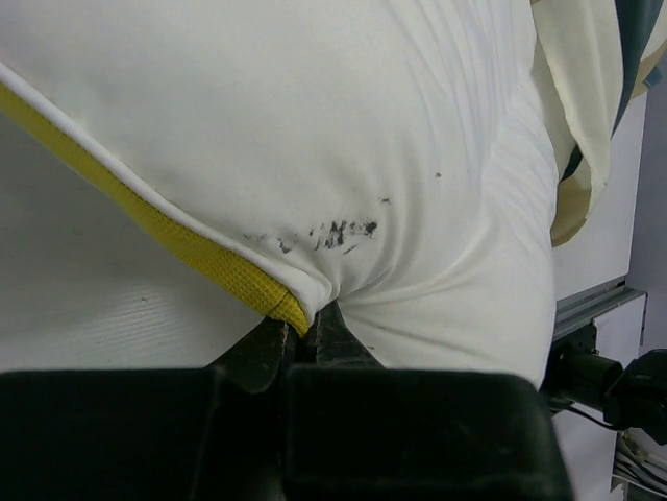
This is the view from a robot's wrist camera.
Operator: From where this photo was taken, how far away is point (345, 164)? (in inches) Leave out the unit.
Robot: 5.1
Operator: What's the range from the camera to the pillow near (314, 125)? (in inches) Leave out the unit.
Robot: 4.9
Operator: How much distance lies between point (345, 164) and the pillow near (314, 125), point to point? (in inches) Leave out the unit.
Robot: 0.6
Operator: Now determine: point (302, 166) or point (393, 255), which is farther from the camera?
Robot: point (393, 255)
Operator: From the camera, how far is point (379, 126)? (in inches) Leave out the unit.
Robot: 5.5
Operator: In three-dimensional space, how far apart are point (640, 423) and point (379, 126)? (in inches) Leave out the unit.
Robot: 18.4
